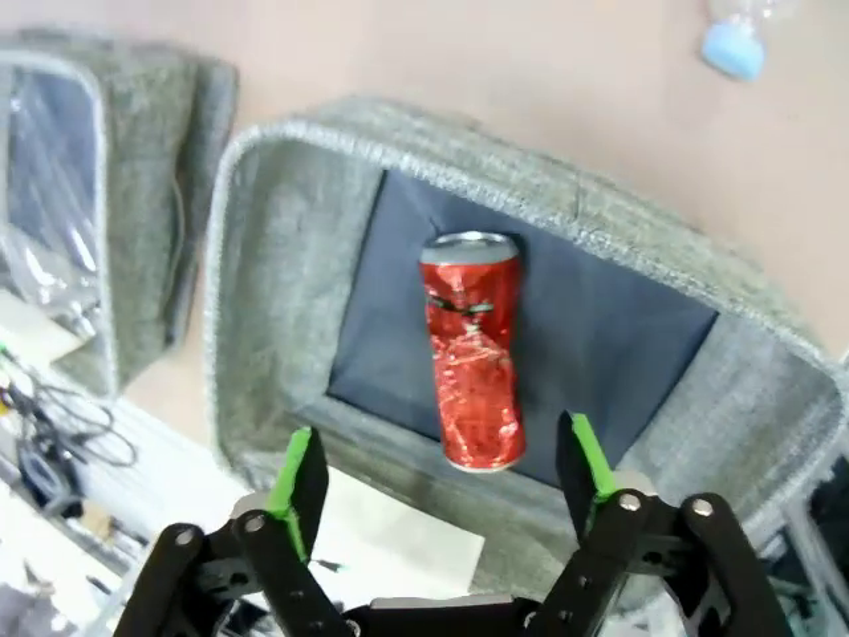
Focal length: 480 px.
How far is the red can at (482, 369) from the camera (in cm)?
26.4
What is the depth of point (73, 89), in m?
0.268
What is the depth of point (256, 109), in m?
0.260
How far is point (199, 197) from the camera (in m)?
0.278
